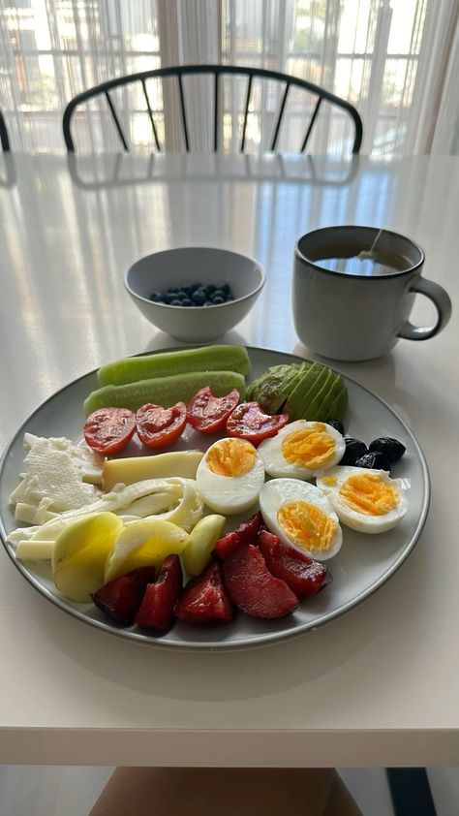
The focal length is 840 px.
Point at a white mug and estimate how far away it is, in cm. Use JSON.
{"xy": [360, 292], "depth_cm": 61.6}
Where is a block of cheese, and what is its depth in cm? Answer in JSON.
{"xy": [150, 467], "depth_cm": 53.5}
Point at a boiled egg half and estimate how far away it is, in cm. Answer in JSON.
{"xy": [365, 497], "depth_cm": 51.3}
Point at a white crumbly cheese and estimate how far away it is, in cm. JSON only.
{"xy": [55, 479], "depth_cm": 52.4}
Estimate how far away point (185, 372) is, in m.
0.627
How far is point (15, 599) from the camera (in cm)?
48.0
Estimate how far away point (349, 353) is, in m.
0.656
